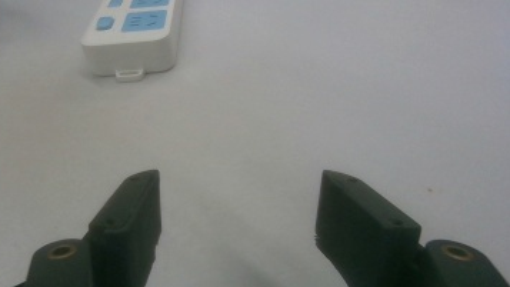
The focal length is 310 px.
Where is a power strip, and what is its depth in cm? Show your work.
Location: (129, 40)
Edges: (82, 40), (177, 40)
Apparent size = 177 − 82 = 95 px
True size ≈ 7.4 cm
Distance from the camera = focal length × true size ÷ apparent size = 310 × 7.4 ÷ 95 = 24.1 cm
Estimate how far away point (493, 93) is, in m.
0.210
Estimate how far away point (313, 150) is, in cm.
18.8
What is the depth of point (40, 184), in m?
0.185
